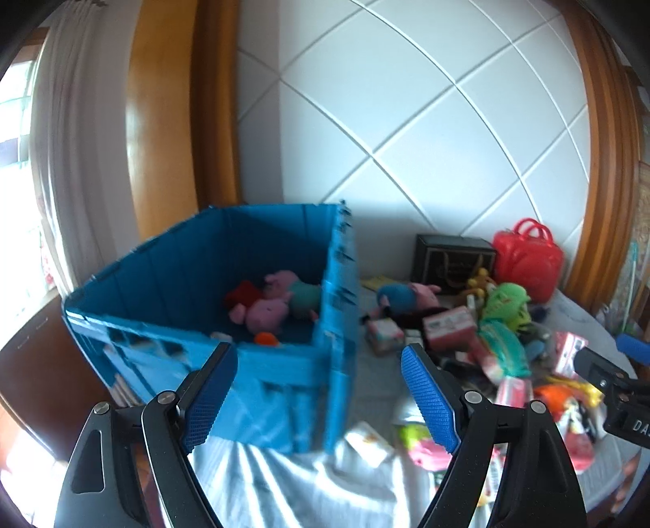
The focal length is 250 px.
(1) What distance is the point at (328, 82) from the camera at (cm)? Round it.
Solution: 64 centimetres
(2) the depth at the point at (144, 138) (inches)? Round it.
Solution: 24 inches
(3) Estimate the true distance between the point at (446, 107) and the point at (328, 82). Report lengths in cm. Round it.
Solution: 40 centimetres
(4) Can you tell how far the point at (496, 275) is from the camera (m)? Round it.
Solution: 0.72 metres
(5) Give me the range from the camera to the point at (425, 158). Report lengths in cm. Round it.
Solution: 72 centimetres
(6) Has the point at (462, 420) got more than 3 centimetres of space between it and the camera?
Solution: yes
